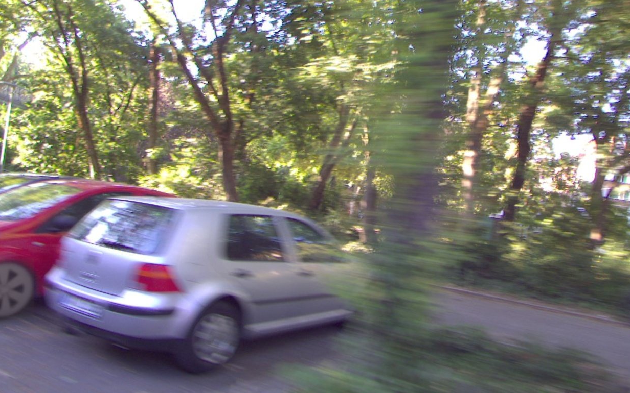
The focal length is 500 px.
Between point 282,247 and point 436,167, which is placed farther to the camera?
point 282,247

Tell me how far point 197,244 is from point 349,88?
7.64ft

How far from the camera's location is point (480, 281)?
1038 centimetres

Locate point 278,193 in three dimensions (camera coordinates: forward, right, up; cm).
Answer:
(2258, -158, 13)

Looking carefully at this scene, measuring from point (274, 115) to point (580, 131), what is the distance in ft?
33.8

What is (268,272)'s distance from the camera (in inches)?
189

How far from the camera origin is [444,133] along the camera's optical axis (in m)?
2.74

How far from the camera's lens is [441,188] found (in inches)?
109

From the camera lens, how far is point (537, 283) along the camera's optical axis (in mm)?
9367

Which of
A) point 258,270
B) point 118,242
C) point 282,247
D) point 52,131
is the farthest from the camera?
point 52,131

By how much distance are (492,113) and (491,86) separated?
1.18 feet

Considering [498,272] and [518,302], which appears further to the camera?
[498,272]

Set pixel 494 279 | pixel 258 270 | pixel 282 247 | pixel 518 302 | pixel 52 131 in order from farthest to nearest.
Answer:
pixel 52 131 > pixel 494 279 > pixel 518 302 > pixel 282 247 > pixel 258 270

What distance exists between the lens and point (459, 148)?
2414 mm

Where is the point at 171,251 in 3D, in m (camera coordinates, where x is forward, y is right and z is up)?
(4.11, -1.13, -0.42)

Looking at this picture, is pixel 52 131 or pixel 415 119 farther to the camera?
pixel 52 131

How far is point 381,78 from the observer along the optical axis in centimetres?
272

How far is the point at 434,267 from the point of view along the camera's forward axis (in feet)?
7.72

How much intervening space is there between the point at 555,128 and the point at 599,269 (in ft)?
11.7

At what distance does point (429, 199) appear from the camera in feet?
8.95

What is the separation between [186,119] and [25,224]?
1338 cm

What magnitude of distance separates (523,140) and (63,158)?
22.2 m

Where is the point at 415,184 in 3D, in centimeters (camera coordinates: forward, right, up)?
(270, 55, 6)
